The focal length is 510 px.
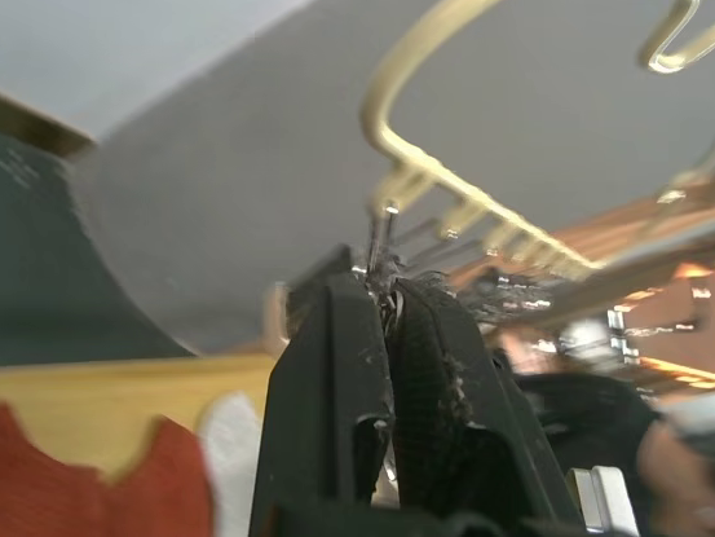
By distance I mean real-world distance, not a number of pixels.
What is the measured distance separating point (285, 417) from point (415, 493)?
20mm

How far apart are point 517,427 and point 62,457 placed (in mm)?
307

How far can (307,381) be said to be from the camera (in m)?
0.068

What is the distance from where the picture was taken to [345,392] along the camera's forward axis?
0.063m

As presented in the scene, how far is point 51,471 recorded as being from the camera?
26.7 cm

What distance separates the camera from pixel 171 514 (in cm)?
32.4

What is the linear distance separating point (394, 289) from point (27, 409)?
286 millimetres

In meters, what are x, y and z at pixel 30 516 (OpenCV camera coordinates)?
(-0.164, 0.125, 0.247)

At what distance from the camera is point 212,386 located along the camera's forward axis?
1.353 ft

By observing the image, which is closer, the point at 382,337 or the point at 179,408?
the point at 382,337

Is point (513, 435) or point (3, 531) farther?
point (3, 531)

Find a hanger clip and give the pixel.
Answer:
(380, 251)

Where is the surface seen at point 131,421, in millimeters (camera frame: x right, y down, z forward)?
(-154, 103, 338)

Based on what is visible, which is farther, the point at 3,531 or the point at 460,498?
the point at 3,531

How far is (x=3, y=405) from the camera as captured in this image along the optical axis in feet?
0.887

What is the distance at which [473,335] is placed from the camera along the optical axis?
0.248ft

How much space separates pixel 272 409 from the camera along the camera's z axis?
6.7 cm

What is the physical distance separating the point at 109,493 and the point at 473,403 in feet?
1.017
